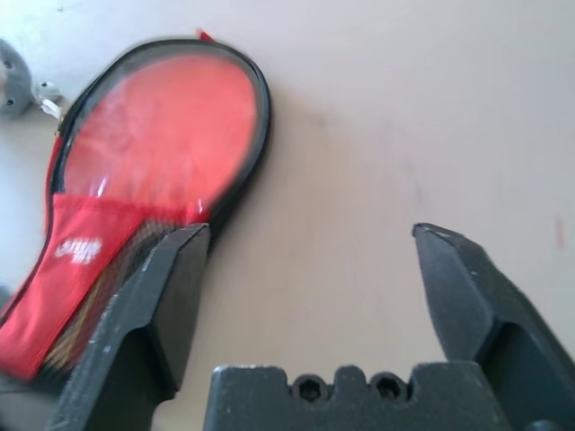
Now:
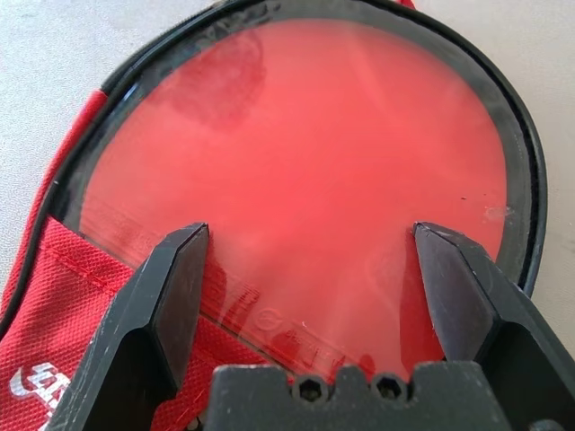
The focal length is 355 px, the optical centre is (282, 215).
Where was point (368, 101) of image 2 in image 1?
[199, 91]
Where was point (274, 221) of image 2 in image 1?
[167, 157]
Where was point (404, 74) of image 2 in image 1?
[214, 72]
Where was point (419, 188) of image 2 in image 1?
[230, 118]
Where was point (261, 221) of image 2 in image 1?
[162, 160]
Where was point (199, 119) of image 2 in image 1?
[123, 131]
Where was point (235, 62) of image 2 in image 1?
[133, 99]
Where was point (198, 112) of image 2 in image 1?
[122, 129]
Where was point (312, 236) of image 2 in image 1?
[185, 157]
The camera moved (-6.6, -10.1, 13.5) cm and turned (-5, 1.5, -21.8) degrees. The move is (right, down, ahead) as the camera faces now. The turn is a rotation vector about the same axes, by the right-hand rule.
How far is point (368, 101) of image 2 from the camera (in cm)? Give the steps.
Match in image 1: (199, 91)
Lens distortion: small
Corrected for the turn = (199, 91) rotated by (5, -1.5, 21.8) degrees = (246, 30)
Parallax in x = 246 - 368 = -122 px
Pixels from centre = 246 - 282 = -36 px
Depth = (focal length * move right - pixels from centre * move ahead) / parallax = (355 * (-6.6) - (-36) * 13.5) / (-122) = (-2343 - (-486)) / (-122) = -1857 / (-122) = 15.2 cm
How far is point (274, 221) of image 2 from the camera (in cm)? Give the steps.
Match in image 1: (167, 157)
Lens distortion: small
Corrected for the turn = (167, 157) rotated by (5, -1.5, 21.8) degrees = (191, 83)
Parallax in y = 83 - 221 = -138 px
Pixels from centre = 83 - 215 = -132 px
Depth = (focal length * move down - pixels from centre * move ahead) / parallax = (355 * (-10.1) - (-132) * 13.5) / (-138) = (-3585.5 - (-1782)) / (-138) = -1803.5 / (-138) = 13.1 cm
